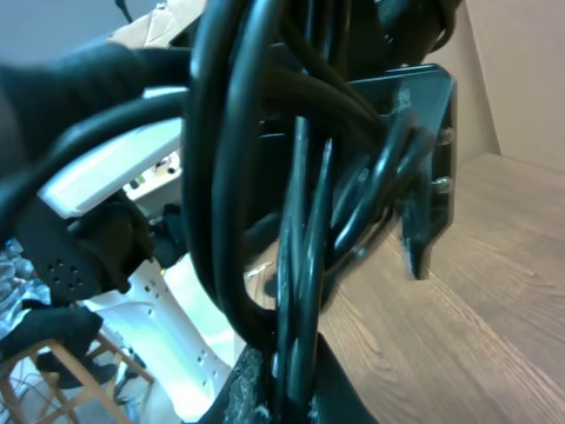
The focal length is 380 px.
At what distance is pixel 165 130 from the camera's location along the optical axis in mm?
282

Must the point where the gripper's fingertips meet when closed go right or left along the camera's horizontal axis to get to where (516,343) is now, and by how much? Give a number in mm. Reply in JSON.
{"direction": "right", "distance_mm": 324}

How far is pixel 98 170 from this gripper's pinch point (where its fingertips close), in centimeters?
25.6

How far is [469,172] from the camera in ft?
3.22

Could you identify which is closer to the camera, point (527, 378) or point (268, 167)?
point (268, 167)

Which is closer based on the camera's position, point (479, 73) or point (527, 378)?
point (527, 378)

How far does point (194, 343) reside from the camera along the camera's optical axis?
425mm

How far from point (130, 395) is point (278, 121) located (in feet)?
7.90

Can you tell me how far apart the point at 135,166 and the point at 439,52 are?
3.013 feet

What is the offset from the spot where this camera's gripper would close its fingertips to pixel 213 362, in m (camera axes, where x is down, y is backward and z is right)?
(0.139, -0.349, -0.083)

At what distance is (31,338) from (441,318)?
175.5 cm

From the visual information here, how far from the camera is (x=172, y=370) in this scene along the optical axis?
1.349 feet

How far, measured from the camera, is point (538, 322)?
1.739 ft

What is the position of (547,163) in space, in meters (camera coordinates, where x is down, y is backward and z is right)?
(-0.111, -0.831, 0.602)

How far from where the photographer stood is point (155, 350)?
0.40 meters

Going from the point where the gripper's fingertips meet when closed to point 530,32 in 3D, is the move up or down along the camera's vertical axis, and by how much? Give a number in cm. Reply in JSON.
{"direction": "up", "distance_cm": 38.3}

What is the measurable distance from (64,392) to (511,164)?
6.882 feet

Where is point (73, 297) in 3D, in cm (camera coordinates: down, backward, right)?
(7.6, -35.0, -18.7)

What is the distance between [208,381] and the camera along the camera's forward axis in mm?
428

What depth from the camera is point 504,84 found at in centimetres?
84.7

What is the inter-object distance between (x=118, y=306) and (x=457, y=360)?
0.46 m

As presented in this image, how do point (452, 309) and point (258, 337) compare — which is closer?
point (258, 337)

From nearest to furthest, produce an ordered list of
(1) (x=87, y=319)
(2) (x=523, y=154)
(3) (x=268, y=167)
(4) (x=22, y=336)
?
(3) (x=268, y=167) → (2) (x=523, y=154) → (4) (x=22, y=336) → (1) (x=87, y=319)

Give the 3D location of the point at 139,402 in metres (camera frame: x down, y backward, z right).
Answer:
(1.015, -2.069, -0.760)

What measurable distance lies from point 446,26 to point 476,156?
0.94 m

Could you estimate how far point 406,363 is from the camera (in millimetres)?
575

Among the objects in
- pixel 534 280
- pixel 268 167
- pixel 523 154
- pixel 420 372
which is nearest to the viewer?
pixel 268 167
